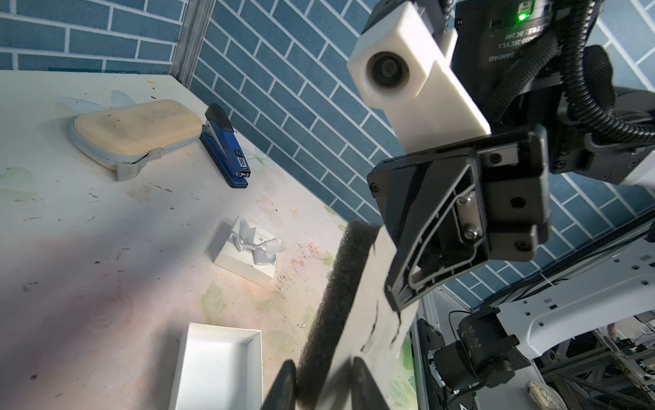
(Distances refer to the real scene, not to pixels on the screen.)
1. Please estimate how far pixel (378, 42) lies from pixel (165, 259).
About 28.5 centimetres apart.
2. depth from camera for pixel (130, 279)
Its depth is about 23.2 centimetres.
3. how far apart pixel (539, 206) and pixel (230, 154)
It's about 41.5 centimetres.
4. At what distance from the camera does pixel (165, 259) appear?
It's 26.6 centimetres away.
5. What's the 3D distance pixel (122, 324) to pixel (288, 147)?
Close to 50.1 centimetres.
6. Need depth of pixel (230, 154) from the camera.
Its depth is about 42.3 centimetres.
